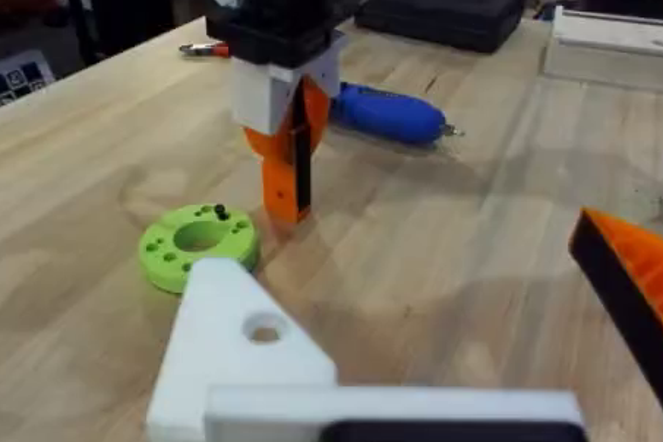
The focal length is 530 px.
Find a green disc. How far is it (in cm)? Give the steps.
Location: (192, 236)
Edges: (140, 262), (253, 226)
Size in the image = √((253 − 140)² + (262 − 226)²) = 119 px
Actual size ≈ 8.6 cm
Distance = focal length × actual size / size in the image = 530 × 8.6 / 119 = 38.3 cm
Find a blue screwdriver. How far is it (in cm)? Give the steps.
Location: (387, 114)
Edges: (393, 139), (402, 95)
Size in the image = √((402 − 393)² + (139 − 95)²) = 45 px
Actual size ≈ 4.6 cm
Distance = focal length × actual size / size in the image = 530 × 4.6 / 45 = 54.2 cm
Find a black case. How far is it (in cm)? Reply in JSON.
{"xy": [466, 16], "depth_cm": 74.9}
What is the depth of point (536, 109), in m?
0.632
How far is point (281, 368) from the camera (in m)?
0.124
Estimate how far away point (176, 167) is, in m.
0.520
